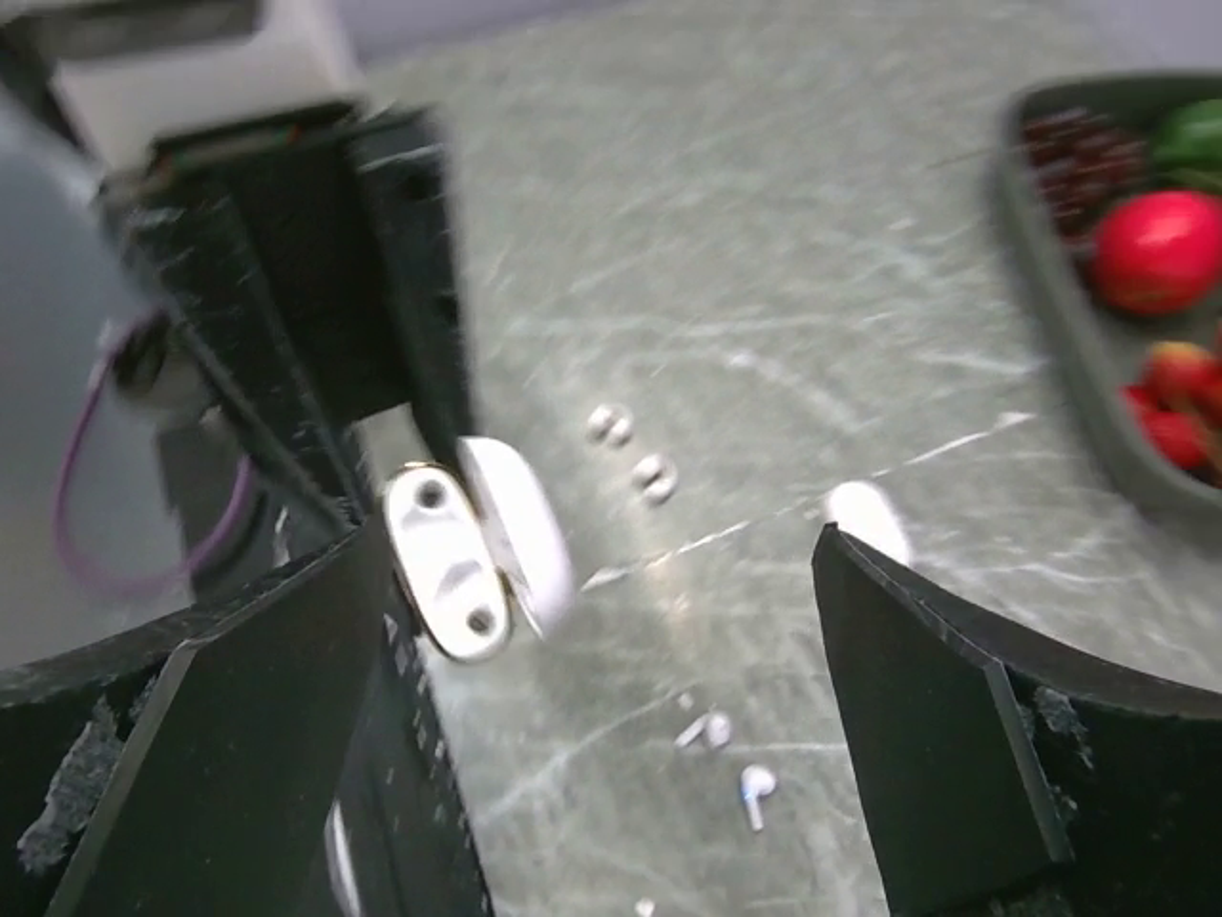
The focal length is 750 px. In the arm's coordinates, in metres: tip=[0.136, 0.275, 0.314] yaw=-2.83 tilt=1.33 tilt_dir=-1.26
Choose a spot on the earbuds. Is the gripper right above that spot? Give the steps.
Earbuds: pixel (653, 476)
Where the gripper would land: (621, 727)
Gap right in the picture ≈ 0.019 m
Gap up in the picture ≈ 0.151 m
Picture right, in the arm's axes = (cos(yaw), sin(yaw)) = (cos(-2.83), sin(-2.83)) = (-0.952, -0.307)
Picture up, in the arm's axes = (-sin(yaw), cos(yaw)) = (0.307, -0.952)
Move = gap right · picture right + gap up · picture up = 0.019 · (-0.952, -0.307) + 0.151 · (0.307, -0.952) = (0.028, -0.150) m
Target = tip + move = (0.136, 0.275) + (0.028, -0.150) = (0.164, 0.125) m
Length of the move = √(0.028² + (-0.150)²) = 0.153 m
Lined up (within 0.02 m)? 0.153 ≥ 0.02, so no
